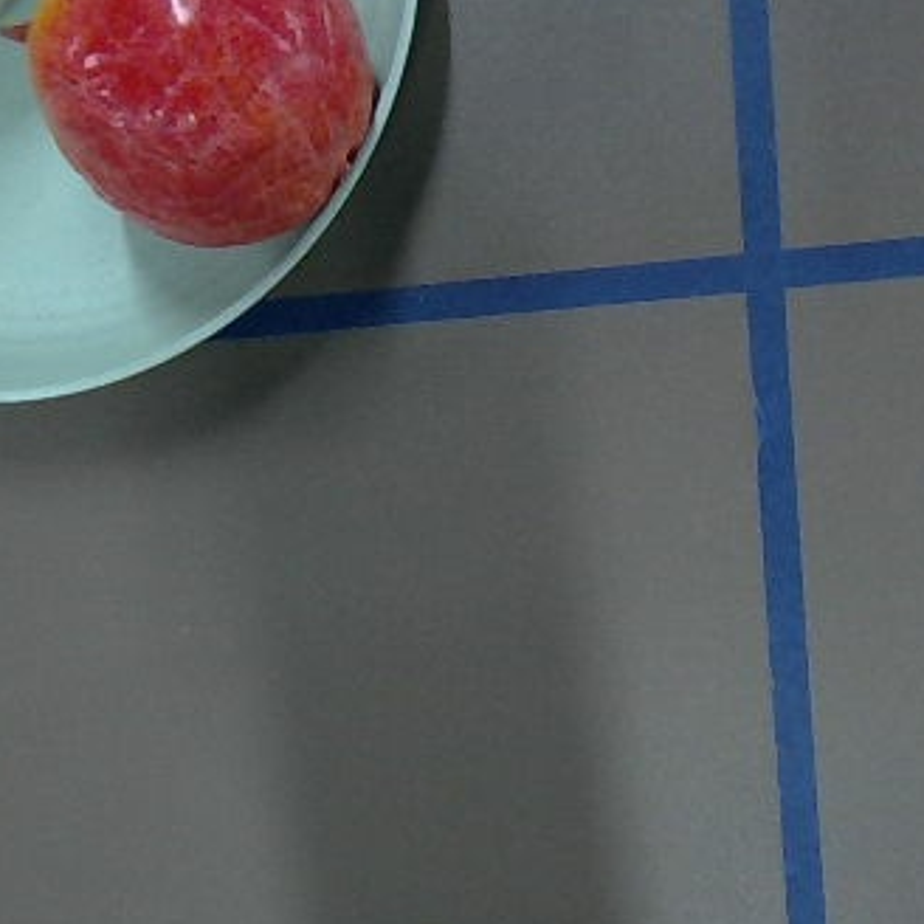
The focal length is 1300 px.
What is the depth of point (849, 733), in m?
0.349
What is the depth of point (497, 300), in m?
0.352
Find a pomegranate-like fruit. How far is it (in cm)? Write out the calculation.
Location: (201, 71)
Edge pixels: (44, 112), (355, 23)
Size in the image = √((355 - 44)² + (112 - 23)²) = 323 px
Physical size ≈ 7.4 cm
Distance from the camera = focal length · physical size / size in the image = 1300 · 7.4 / 323 = 29.8 cm
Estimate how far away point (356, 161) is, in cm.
32.3
